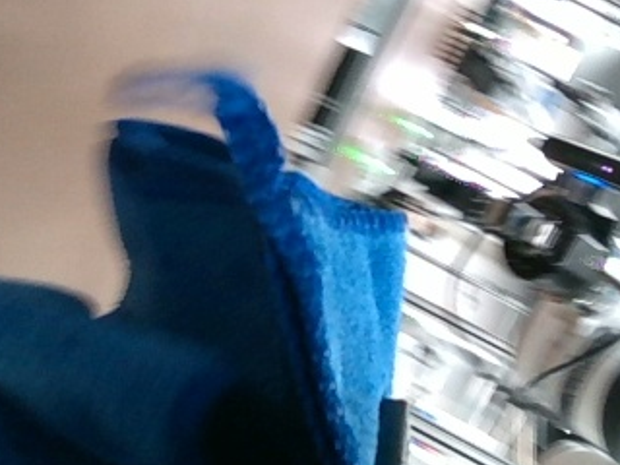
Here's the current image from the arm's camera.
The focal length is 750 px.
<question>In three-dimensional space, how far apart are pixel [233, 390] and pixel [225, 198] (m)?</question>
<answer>0.037 m or so.</answer>
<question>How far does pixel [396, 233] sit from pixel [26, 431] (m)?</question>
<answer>It comes to 0.082 m.</answer>
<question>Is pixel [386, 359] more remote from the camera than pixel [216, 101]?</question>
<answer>Yes</answer>
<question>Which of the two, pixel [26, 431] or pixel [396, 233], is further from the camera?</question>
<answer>Pixel [396, 233] is further away.</answer>
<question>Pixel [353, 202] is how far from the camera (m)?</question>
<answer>That's 0.160 m.</answer>
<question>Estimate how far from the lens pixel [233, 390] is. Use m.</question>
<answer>The depth is 0.138 m.</answer>
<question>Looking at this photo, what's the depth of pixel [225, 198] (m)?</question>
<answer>Around 0.150 m.</answer>
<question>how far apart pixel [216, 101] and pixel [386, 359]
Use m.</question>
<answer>About 0.067 m apart.</answer>
